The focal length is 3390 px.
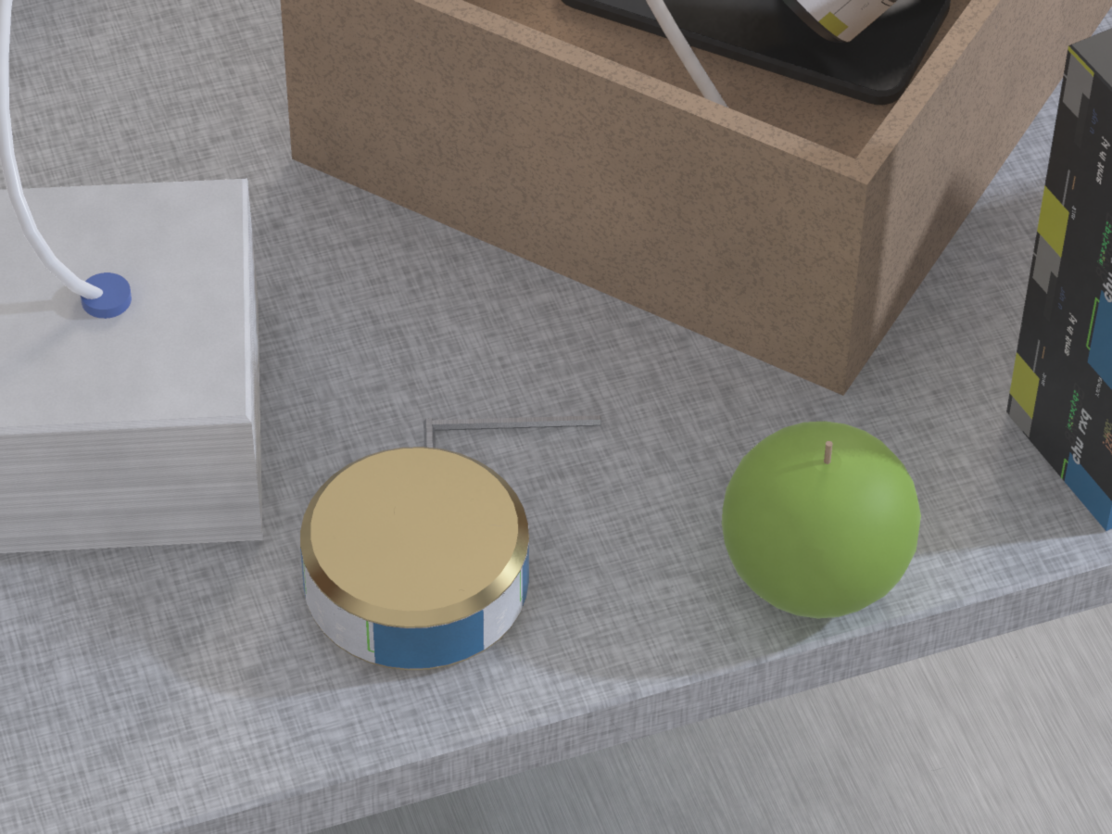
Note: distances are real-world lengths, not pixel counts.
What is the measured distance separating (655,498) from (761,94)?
0.739ft

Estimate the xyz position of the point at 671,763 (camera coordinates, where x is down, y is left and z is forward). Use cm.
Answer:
(23.2, -7.7, 226.9)

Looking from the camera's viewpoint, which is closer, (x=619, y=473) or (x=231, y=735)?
(x=231, y=735)

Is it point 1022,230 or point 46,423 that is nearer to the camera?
point 46,423

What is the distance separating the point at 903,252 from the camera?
4.394 ft

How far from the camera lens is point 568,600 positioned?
4.195 feet

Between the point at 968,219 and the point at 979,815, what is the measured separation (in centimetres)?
91.1

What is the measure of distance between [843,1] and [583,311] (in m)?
0.166

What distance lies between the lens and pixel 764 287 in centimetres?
132.5

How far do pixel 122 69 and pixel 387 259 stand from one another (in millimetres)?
161

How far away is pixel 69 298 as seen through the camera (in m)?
1.277

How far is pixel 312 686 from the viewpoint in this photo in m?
1.252

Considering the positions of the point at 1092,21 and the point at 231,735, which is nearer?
the point at 231,735

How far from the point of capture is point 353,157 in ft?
4.608

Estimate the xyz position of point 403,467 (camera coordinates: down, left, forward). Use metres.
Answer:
(0.019, 0.057, 1.274)

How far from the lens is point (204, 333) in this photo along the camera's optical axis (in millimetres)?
1266

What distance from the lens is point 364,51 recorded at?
1353 millimetres

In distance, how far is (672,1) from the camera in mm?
1476

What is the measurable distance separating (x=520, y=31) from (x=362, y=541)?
0.210m

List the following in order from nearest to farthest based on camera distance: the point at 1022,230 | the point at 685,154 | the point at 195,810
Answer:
the point at 195,810 → the point at 685,154 → the point at 1022,230

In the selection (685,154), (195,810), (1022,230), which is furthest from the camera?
(1022,230)

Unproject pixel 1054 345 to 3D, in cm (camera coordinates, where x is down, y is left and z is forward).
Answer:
(-2.7, -18.8, 128.2)

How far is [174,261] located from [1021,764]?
1121mm
